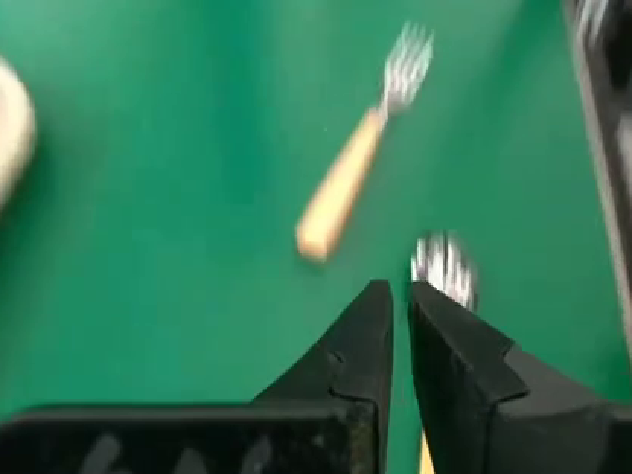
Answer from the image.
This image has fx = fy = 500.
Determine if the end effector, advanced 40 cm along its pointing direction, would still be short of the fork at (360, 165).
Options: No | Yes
No
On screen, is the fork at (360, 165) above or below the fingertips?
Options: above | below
above
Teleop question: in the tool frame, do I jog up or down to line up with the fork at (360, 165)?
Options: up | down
down
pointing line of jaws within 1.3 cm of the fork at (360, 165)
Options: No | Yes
No
